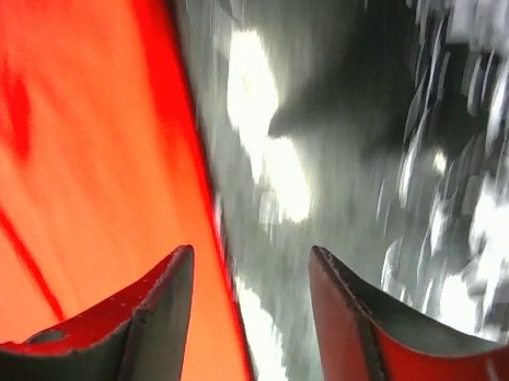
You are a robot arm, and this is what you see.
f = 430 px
Looking at this frame, should the TCP go left to align with the red cloth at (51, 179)?
Yes
What's the forward offset of the red cloth from the fingertips along the tool axis (mm)?
75 mm
